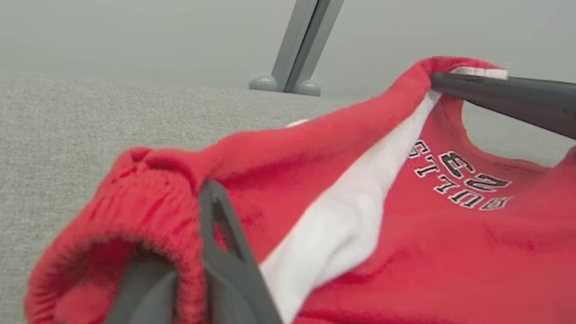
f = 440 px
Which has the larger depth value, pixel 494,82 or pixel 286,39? I'd go with pixel 286,39.
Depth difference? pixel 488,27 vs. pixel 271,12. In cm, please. I'd say 12.0 centimeters.
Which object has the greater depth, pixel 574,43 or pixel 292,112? Pixel 574,43 is the more distant one.
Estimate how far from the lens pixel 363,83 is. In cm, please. That's 71.1 centimeters.
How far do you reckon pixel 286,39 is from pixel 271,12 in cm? Around 4.8 centimeters, point to point.
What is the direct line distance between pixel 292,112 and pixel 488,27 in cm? It's about 50.9 centimeters.
